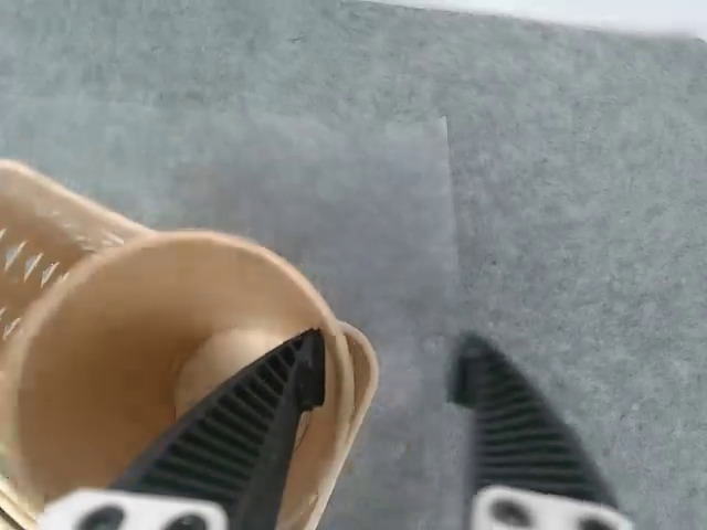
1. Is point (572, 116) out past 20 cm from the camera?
Yes
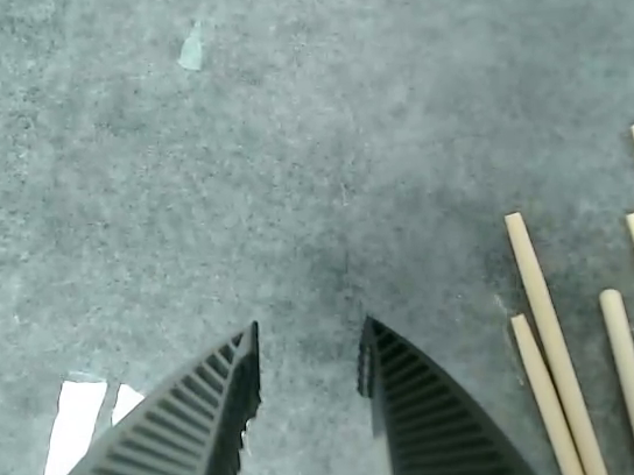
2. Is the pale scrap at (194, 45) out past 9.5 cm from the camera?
Yes
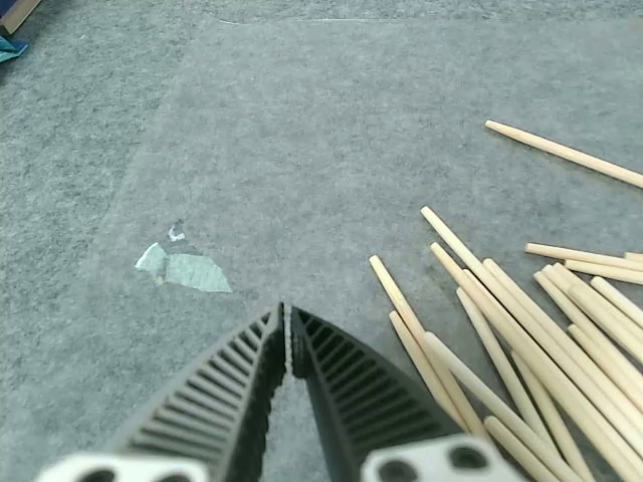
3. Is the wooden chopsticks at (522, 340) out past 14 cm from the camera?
Yes
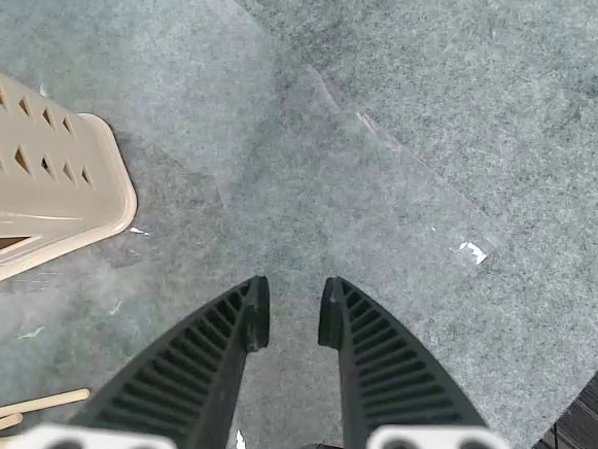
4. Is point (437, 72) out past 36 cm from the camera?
No
